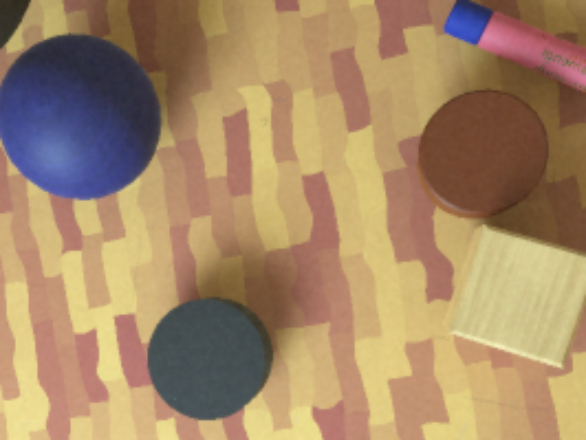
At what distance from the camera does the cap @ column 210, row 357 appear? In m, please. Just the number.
0.260
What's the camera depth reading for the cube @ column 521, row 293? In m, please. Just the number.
0.229
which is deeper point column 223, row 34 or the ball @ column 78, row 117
point column 223, row 34
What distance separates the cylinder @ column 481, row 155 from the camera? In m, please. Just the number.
0.246
